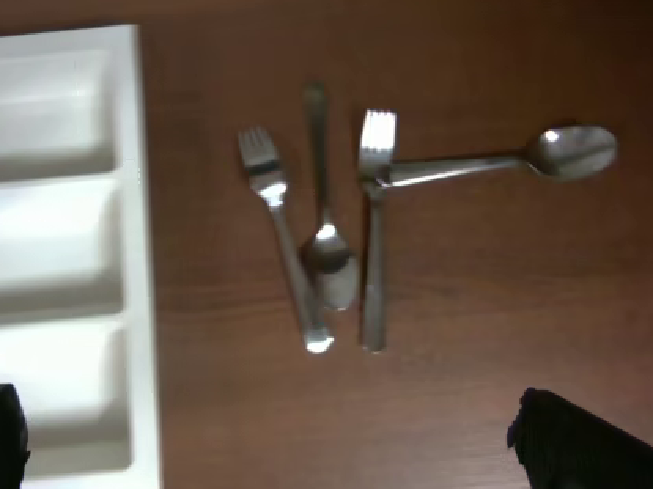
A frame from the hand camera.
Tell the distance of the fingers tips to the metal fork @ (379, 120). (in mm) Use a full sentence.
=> The Euclidean distance from the gripper fingertips to the metal fork @ (379, 120) is 369mm.
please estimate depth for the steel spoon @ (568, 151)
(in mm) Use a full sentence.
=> The image puts the steel spoon @ (568, 151) at a depth of 422mm.
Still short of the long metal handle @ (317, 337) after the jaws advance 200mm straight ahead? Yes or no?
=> Yes.
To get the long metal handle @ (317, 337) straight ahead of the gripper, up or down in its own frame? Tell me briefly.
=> The gripper should go down.
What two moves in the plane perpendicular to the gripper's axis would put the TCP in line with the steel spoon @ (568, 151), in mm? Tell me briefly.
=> The gripper should go 247mm right and 48mm down.
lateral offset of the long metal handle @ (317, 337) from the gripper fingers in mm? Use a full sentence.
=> Taken left-right from the claw, the long metal handle @ (317, 337) is located 35mm right.
